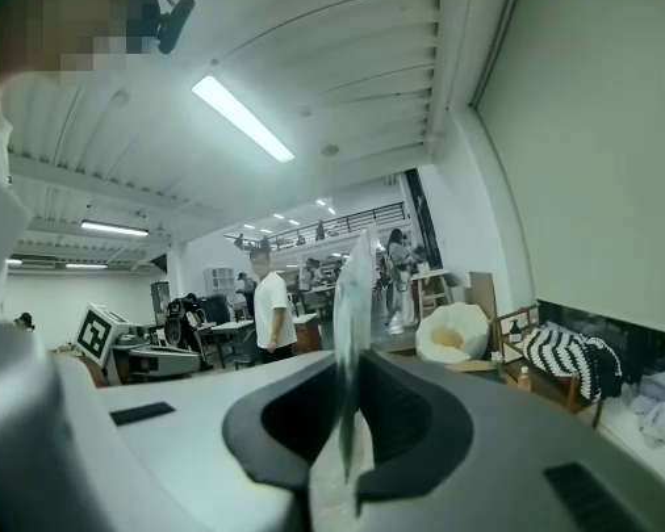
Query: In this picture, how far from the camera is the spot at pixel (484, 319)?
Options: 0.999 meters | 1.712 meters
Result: 1.712 meters
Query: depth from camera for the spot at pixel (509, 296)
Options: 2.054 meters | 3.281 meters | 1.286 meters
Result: 1.286 meters
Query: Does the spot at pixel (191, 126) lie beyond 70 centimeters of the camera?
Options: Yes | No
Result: Yes
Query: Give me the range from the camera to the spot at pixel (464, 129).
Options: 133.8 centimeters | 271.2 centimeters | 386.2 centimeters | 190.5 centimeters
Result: 133.8 centimeters
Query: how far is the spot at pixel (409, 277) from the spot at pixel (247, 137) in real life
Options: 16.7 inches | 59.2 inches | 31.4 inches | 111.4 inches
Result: 111.4 inches
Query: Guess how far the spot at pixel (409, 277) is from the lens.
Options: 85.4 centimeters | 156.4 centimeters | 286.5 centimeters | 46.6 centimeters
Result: 286.5 centimeters
